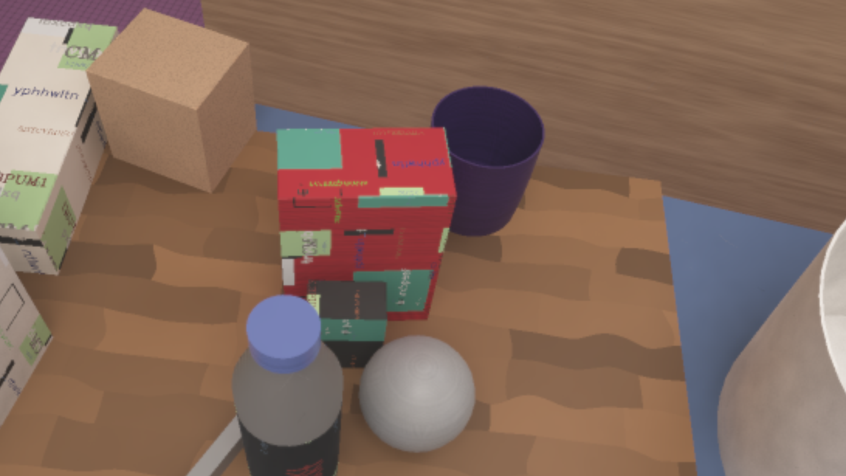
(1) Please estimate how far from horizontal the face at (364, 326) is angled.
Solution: approx. 88 deg
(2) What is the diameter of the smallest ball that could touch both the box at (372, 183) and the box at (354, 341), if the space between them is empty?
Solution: approx. 0.6 centimeters
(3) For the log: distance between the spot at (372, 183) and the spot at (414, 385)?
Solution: approx. 10.9 centimeters
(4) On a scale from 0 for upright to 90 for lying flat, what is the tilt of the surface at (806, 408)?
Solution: approx. 4 deg
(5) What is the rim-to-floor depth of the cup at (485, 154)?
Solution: approx. 6.8 centimeters
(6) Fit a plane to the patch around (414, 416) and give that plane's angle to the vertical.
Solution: approx. 41 deg
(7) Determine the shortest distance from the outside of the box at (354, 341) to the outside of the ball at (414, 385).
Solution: approx. 0.4 centimeters
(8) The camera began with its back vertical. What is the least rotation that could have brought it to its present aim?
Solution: approx. 52 deg
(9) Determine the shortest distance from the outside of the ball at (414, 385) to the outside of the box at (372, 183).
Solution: approx. 3.5 centimeters
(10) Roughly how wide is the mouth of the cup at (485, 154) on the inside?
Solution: approx. 7.2 centimeters
